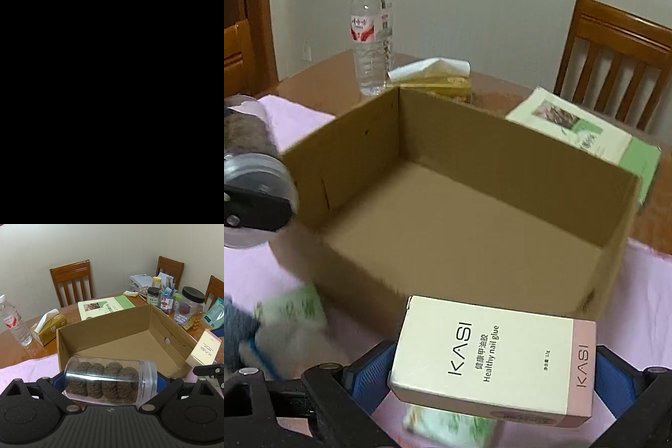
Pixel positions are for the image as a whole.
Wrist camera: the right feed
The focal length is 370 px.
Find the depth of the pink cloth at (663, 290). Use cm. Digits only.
34.9
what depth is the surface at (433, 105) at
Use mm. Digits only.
397
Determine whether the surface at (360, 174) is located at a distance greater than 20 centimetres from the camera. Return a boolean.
True
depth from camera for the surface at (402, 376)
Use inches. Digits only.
4.3
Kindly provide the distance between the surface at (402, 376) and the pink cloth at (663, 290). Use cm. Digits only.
34.4
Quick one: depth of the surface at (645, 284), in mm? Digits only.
355
